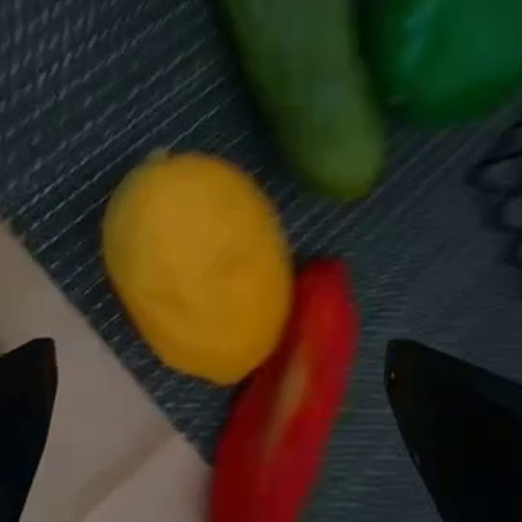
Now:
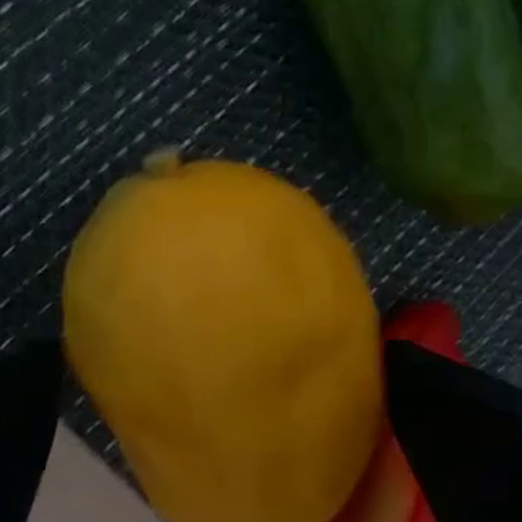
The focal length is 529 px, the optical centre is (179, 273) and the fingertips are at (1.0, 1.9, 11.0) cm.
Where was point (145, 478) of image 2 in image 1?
[147, 329]
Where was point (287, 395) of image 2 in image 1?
[226, 278]
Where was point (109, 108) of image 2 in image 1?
[124, 122]
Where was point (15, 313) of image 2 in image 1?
[60, 245]
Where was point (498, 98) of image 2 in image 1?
[351, 125]
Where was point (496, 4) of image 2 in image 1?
[353, 66]
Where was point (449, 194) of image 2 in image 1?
[326, 182]
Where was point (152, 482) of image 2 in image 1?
[152, 329]
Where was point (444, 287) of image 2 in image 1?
[342, 251]
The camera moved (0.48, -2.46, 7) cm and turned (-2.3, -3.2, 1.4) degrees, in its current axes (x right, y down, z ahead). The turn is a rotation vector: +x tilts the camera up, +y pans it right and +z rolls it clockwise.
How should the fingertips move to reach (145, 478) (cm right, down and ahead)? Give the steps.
Match in image 1: (147, 329)
Lens distortion: small
Without the rotation = (147, 329) rotated by (2.3, 3.2, -1.4) degrees = (178, 308)
Disparity in y = 308 - 478 = -170 px
Pixels from centre = 308 - 273 = 35 px
Depth = (focal length * move down - pixels from centre * move ahead) / disparity = (529 * (-2.46) - 35 * 7) / (-170) = (-1301.34 - 245) / (-170) = -1546.34 / (-170) = 9.1 cm
Right of the camera = (x - centre x) * depth / focal length = (145 - 179) * 9.1 / 529 = -0.6 cm
Down from the camera = (y - centre y) * depth / focal length = (478 - 273) * 9.1 / 529 = 3.5 cm
Offset = (right, down, depth) - fingertips = (-0.6, 3.5, 9.1) - (1.0, 1.9, 11.0) = (-1.6, 1.6, -1.9) cm
If I closed now, would that point be between the fingertips? yes
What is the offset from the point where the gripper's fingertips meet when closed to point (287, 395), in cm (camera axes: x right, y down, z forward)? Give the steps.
Match in image 1: (226, 278)
Lens distortion: small
Without the rotation = (226, 278) rotated by (2.3, 3.2, -1.4) degrees = (256, 255)
Disparity in y = 255 - 395 = -140 px
Pixels from centre = 255 - 273 = -18 px
Depth = (focal length * move down - pixels from centre * move ahead) / disparity = (529 * (-2.46) - (-18) * 7) / (-140) = (-1301.34 - (-126)) / (-140) = -1175.34 / (-140) = 8.4 cm
Right of the camera = (x - centre x) * depth / focal length = (287 - 179) * 8.4 / 529 = 1.7 cm
Down from the camera = (y - centre y) * depth / focal length = (395 - 273) * 8.4 / 529 = 1.9 cm
Offset = (right, down, depth) - fingertips = (1.7, 1.9, 8.4) - (1.0, 1.9, 11.0) = (0.7, 0.0, -2.6) cm
If I closed now, would that point be between the fingertips? yes
